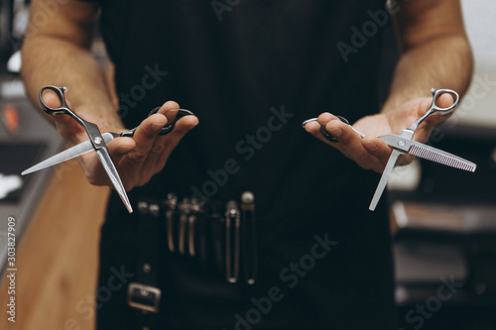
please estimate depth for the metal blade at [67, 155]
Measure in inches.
21.2 inches from the camera.
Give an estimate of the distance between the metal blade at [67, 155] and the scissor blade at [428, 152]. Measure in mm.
approx 303 millimeters
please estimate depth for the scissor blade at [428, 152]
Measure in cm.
Roughly 54.1 centimeters.
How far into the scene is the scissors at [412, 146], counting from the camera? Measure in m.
0.538 meters or so.
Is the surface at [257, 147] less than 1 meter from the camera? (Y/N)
Y
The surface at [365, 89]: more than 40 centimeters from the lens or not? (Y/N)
Y
